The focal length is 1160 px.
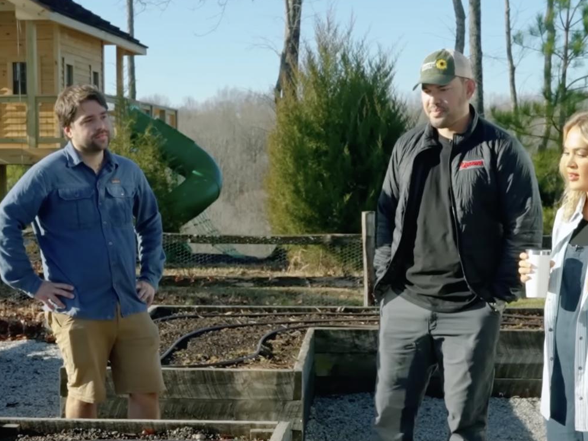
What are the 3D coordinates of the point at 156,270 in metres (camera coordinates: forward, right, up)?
(5.27, -0.63, -0.23)

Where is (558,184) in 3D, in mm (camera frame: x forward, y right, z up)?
(16189, 3648, 490)

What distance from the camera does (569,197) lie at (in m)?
3.71

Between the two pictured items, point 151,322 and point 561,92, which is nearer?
point 151,322

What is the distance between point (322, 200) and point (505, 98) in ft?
39.2

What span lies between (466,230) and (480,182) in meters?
0.19

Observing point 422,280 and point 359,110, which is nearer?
point 422,280

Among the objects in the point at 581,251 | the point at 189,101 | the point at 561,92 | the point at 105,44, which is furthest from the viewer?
the point at 189,101

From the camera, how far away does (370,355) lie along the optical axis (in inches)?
297

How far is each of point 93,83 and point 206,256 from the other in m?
8.01

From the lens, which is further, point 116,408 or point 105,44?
point 105,44

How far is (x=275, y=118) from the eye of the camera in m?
15.4

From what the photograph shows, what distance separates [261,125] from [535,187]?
31031mm

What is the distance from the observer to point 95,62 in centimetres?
2382

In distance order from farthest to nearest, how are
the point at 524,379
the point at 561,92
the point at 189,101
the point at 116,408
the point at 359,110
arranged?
the point at 189,101 → the point at 561,92 → the point at 359,110 → the point at 524,379 → the point at 116,408

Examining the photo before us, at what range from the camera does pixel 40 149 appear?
59.5ft

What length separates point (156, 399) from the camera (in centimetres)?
517

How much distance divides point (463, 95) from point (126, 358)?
1856 millimetres

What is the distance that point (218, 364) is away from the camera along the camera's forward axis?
260 inches

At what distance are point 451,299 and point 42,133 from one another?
50.0 feet

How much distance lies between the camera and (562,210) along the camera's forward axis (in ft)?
12.2

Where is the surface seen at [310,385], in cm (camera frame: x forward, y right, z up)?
(702, 10, -100)

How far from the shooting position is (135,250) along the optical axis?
5.10 metres
